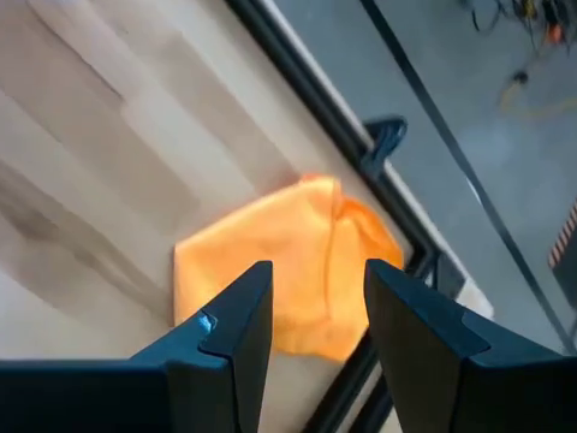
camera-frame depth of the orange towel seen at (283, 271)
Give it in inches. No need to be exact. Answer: 13 inches.
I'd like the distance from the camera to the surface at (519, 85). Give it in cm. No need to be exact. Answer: 216 centimetres.
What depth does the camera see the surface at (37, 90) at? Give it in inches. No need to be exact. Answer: 11 inches.
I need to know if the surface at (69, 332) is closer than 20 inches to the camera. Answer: Yes.
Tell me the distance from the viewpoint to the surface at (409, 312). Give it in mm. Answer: 78 millimetres.
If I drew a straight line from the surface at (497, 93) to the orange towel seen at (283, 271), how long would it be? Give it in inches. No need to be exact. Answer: 85 inches.
